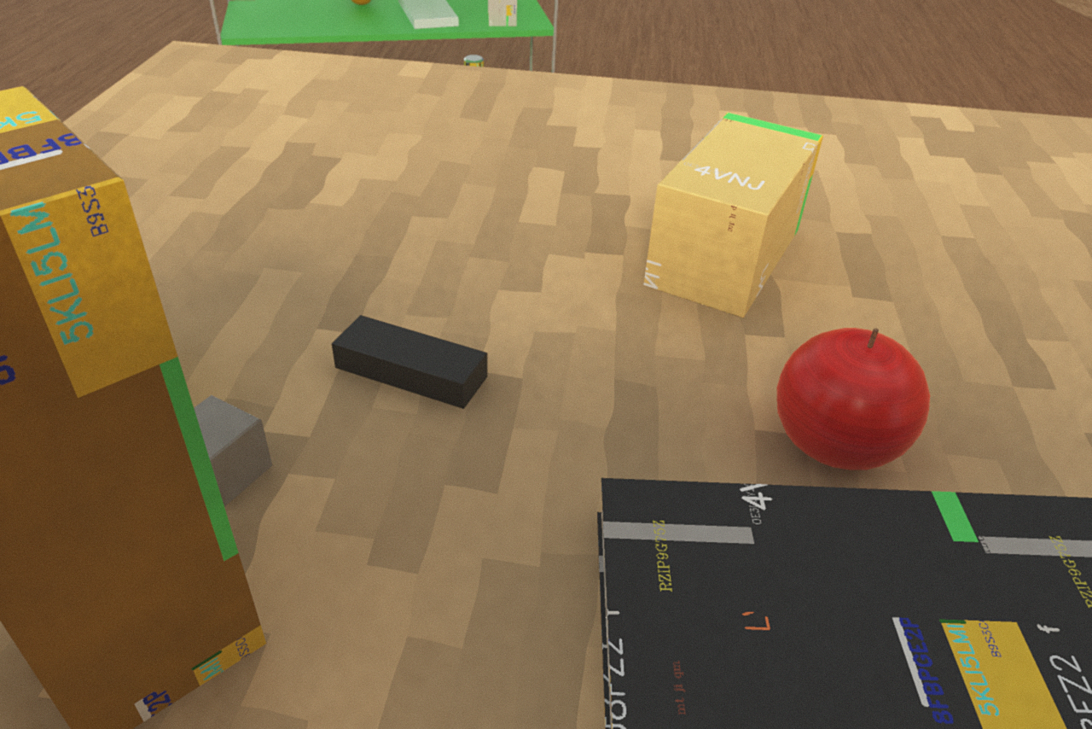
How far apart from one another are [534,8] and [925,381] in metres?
2.14

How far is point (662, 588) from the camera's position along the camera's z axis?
34.0 centimetres

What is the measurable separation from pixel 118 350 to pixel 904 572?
306 millimetres

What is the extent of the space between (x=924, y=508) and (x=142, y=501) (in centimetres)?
31.8

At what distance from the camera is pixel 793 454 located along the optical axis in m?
0.44

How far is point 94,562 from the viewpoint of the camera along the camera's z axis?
26.1cm

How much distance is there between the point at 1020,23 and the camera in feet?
13.14

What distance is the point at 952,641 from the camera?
32.6 cm

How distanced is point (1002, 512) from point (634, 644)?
0.610ft

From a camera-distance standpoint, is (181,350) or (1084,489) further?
(181,350)

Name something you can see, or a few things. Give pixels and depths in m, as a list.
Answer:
- box (730, 212): 0.490 m

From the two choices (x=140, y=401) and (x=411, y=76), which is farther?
(x=411, y=76)

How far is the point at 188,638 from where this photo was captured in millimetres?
308

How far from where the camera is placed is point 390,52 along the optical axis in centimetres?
337.7

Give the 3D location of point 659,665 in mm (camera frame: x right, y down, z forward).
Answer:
(42, 112, 313)

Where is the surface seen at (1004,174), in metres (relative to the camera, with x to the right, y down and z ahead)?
(0.380, -0.157, 0.697)

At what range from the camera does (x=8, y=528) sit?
0.23m

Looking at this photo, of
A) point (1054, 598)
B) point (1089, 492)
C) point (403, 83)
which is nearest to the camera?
point (1054, 598)
